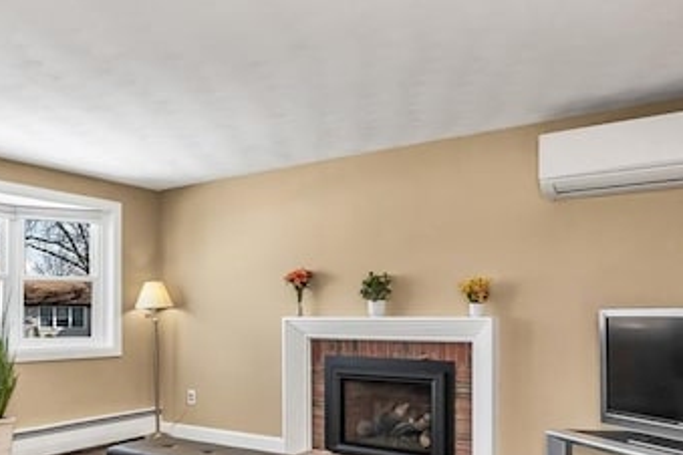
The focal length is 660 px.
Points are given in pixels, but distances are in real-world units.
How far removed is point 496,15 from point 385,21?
448mm

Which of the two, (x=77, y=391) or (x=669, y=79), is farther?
(x=77, y=391)

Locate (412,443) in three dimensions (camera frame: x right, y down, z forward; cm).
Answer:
(50, 157, 469)

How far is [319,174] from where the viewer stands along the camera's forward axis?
5.31 meters

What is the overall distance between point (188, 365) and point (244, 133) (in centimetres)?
245

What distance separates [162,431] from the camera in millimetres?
5872

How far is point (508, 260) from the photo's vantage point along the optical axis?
4.46 metres

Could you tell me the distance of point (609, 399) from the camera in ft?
12.3

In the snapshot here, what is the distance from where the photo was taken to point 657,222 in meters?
4.01

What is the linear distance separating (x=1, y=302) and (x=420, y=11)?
3.99 m

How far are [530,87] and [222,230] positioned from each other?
2988mm

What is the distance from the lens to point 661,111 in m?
4.06

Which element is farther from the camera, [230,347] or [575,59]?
[230,347]

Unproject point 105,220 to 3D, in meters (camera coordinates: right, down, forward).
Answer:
(-2.12, -0.06, 5.77)

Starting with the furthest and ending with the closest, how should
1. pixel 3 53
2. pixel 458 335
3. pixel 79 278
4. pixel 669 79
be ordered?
pixel 79 278
pixel 458 335
pixel 669 79
pixel 3 53

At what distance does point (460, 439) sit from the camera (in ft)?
14.7

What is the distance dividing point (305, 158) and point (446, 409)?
2.16m

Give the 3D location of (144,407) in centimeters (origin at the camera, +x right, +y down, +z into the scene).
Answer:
(-183, 167, 583)

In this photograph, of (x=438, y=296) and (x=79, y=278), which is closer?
(x=438, y=296)

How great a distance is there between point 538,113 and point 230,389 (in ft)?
10.7

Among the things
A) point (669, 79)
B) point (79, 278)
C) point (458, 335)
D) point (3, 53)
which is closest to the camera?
point (3, 53)

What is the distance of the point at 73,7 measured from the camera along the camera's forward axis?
2.63 m

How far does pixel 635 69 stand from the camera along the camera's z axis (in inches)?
139
